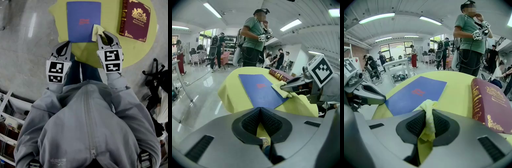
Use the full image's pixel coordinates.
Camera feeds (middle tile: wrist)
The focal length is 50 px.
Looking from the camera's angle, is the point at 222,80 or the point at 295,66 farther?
the point at 295,66

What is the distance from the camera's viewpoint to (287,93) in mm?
180

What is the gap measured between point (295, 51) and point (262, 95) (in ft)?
15.874

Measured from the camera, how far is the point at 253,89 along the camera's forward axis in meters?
0.178

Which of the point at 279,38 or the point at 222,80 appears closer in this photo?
the point at 222,80

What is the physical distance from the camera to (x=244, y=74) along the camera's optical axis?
0.268 metres

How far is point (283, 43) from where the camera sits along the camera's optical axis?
3.523m

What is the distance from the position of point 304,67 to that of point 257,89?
20.8 cm

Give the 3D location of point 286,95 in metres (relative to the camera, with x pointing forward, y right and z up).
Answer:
(0.177, 0.125, -0.049)

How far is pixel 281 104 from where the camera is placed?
0.490ft

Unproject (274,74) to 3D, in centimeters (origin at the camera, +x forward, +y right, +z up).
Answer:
(36.5, 14.0, 7.3)

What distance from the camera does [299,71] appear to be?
11.474 ft

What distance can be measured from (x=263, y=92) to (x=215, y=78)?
77.11 inches

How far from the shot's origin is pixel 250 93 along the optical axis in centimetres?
15.6

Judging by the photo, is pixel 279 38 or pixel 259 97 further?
pixel 279 38

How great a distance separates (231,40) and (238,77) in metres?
3.641

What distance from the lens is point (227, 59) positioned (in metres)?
2.302
